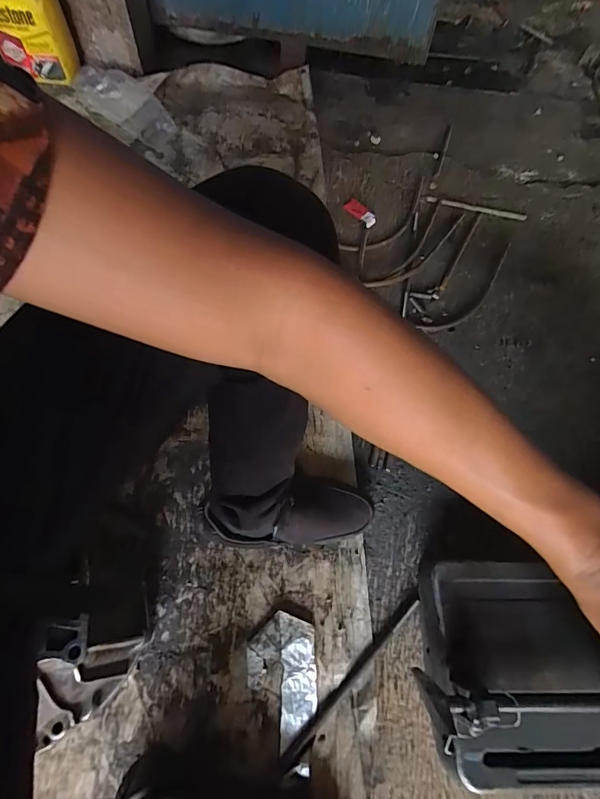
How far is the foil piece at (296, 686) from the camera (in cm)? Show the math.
Edge pixels: (276, 610), (286, 748)
Real size ≈ 18.6 cm
Size in the image = √((286 - 276)² + (748 - 610)²) = 138 px
Focal length ≈ 420 px
Depth = focal length · real size / size in the image = 420 · 18.6 / 138 = 56.6 cm
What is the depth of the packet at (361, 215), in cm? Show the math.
Edge pixels: (346, 201), (374, 224)
Real size ≈ 8.2 cm
Size in the image = √((374 - 346)² + (224 - 201)²) = 36 px
Depth = focal length · real size / size in the image = 420 · 8.2 / 36 = 95.7 cm
